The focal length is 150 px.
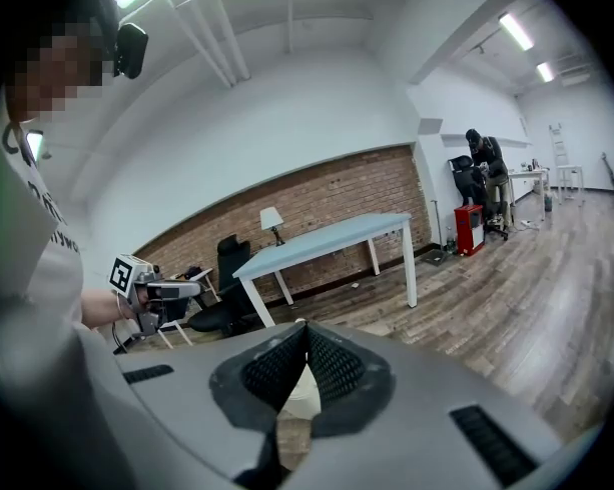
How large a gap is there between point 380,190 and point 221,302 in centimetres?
207.3

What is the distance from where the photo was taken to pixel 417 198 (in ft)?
5.31

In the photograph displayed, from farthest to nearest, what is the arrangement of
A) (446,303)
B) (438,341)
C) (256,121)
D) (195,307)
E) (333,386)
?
(195,307) → (256,121) → (446,303) → (438,341) → (333,386)

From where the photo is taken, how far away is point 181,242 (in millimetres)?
1634

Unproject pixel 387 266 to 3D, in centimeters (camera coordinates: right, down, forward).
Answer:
(100.2, 26.8, 175.2)

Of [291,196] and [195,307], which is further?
[195,307]

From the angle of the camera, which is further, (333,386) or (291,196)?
(291,196)

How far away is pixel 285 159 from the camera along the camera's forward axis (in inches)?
55.08

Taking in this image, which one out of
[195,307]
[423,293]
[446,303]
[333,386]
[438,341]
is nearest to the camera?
[333,386]

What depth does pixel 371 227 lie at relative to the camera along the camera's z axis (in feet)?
2.93

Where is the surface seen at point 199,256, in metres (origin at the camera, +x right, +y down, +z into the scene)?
(-1.344, 0.141, 1.674)

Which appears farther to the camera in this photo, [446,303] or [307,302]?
[307,302]

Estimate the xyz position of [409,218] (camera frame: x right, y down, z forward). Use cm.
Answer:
(66.9, -17.6, 87.5)

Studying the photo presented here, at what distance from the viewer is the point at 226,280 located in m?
1.45

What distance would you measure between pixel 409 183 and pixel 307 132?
1.34 meters

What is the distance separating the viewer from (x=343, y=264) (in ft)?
5.74

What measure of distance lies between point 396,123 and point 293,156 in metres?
1.27

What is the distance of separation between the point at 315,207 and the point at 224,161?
1.09 metres

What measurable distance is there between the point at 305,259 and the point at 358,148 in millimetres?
1317

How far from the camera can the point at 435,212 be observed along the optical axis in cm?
152.3

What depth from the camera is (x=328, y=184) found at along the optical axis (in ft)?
5.17

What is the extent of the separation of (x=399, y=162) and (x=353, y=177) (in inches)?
25.62

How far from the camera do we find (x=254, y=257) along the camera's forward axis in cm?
126.2
